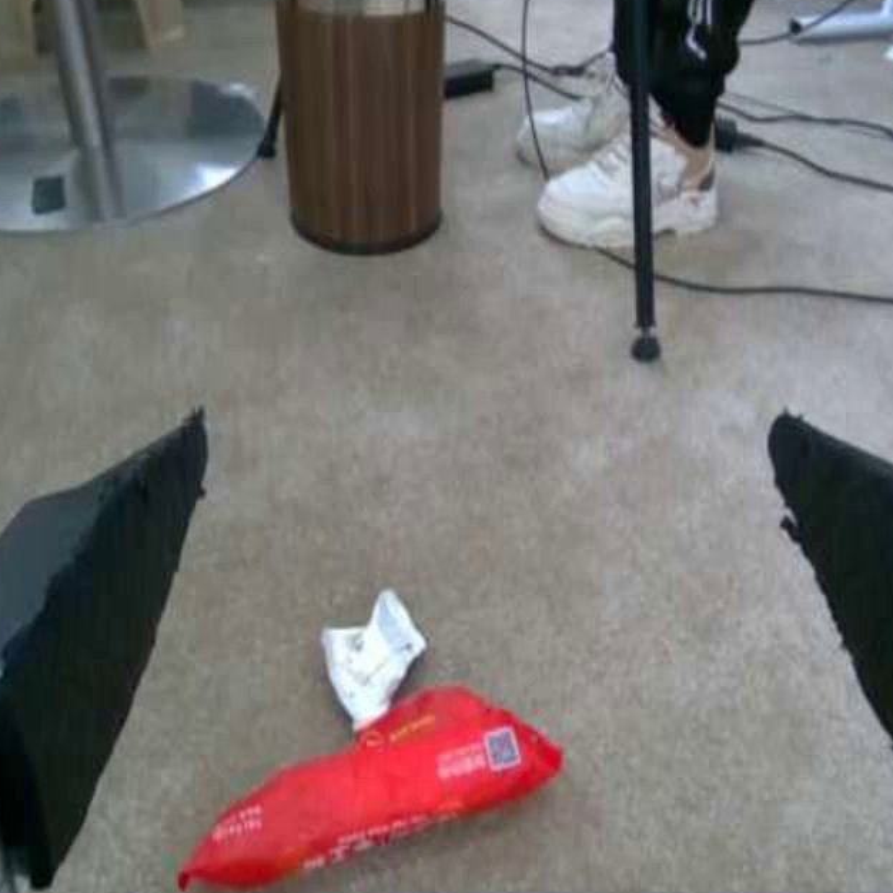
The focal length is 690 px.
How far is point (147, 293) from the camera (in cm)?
88.0
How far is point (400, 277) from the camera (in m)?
0.926
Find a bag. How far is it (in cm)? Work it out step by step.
Pixel: (378, 789)
Edge pixels: (208, 834), (529, 725)
Size in pixels = √((529 - 208)² + (834 - 725)²) = 339 px
Physical size ≈ 21.2 cm
Depth = focal length × physical size / size in pixels = 690 × 21.2 / 339 = 43.2 cm
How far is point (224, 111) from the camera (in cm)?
129.6
